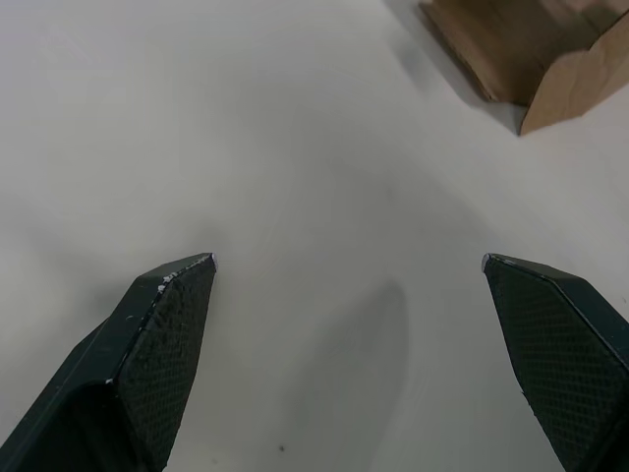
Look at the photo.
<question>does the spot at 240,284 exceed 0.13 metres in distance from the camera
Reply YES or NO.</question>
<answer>NO</answer>
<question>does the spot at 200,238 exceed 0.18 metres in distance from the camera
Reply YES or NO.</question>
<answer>NO</answer>
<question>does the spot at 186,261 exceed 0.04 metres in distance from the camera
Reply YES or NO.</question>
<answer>YES</answer>
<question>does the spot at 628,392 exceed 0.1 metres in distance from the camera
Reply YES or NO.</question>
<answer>NO</answer>
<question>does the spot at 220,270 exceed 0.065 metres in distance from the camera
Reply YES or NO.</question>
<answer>YES</answer>
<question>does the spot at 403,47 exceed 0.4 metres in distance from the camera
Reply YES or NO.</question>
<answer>NO</answer>
